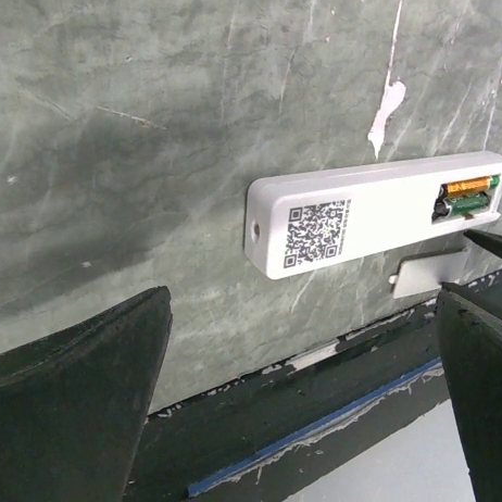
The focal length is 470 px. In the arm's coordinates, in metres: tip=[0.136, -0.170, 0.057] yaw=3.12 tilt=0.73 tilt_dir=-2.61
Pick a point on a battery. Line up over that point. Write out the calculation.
Battery: at (454, 189)
Going straight down, the gripper lands at: (227, 236)
Gap right in the image ≈ 0.110 m
Gap up in the image ≈ 0.000 m
Image right, in the arm's axes = (cos(yaw), sin(yaw)) = (cos(3.12), sin(3.12)) = (-1.000, 0.022)
Image up, in the arm's axes = (-sin(yaw), cos(yaw)) = (-0.022, -1.000)
Move = gap right · image right + gap up · image up = 0.110 · (-1.000, 0.022) + 0.000 · (-0.022, -1.000) = (-0.110, 0.002) m
Goal = tip + move = (0.136, -0.170) + (-0.110, 0.002) = (0.026, -0.168) m
Distance to move = √((-0.110)² + 0.002²) = 0.110 m
Lined up before the move (within 0.02 m)? 0.110 ≥ 0.02, so no
